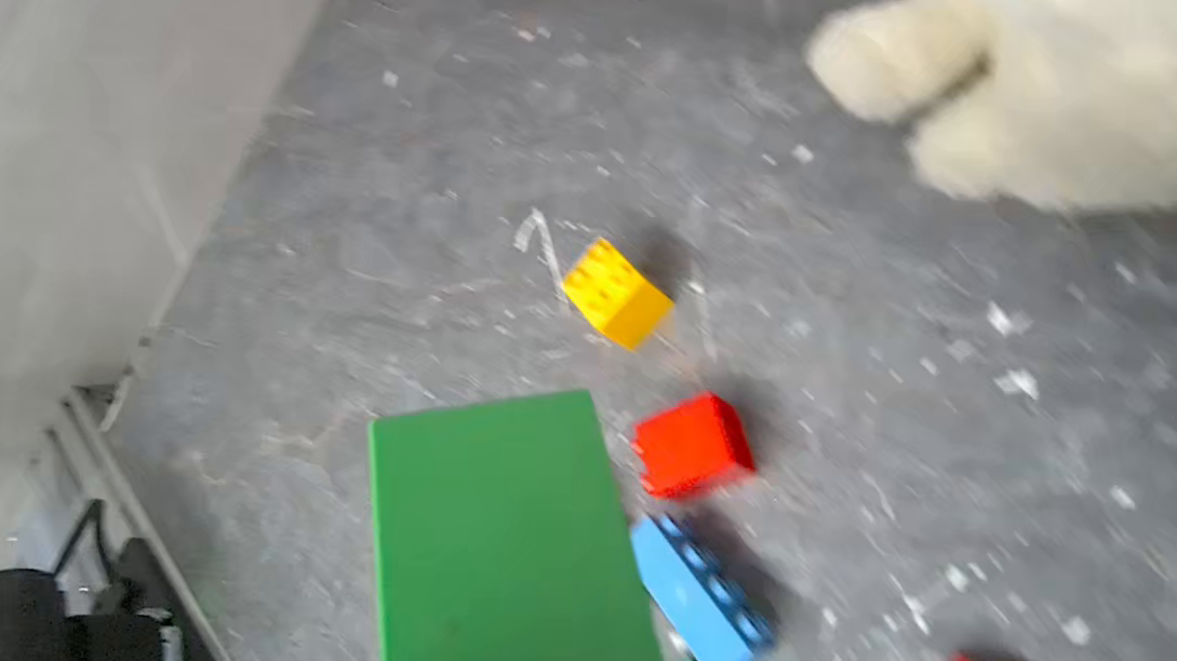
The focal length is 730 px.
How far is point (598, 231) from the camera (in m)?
0.408
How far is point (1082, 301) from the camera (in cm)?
27.3
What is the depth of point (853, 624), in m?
0.284
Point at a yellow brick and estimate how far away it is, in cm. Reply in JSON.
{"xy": [611, 292], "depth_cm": 34.6}
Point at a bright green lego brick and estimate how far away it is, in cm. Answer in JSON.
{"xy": [518, 634], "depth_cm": 8.4}
